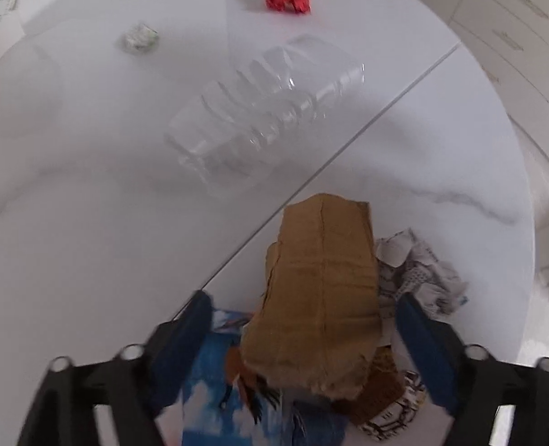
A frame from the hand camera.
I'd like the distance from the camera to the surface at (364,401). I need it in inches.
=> Depth: 4.7 in.
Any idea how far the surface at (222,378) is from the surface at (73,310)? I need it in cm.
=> 12.4 cm or so.
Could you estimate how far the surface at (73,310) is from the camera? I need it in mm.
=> It's 150 mm away.
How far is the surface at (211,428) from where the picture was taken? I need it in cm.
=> 10.1 cm, roughly.
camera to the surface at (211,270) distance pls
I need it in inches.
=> Estimated at 6.5 in.
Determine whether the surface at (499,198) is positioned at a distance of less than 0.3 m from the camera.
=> yes
